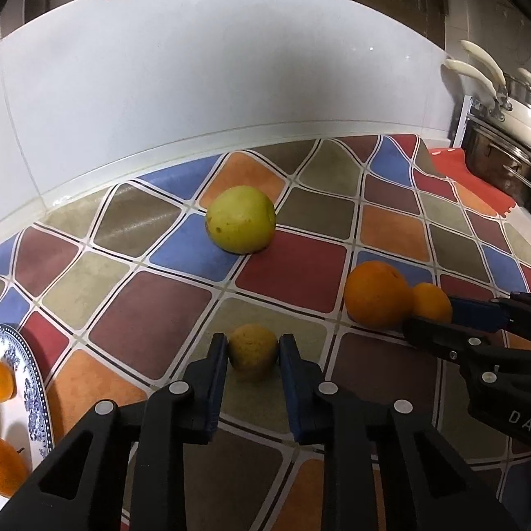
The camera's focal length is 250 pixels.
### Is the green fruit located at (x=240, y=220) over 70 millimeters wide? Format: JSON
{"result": false}

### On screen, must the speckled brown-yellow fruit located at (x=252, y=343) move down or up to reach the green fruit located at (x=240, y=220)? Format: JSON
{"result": "up"}

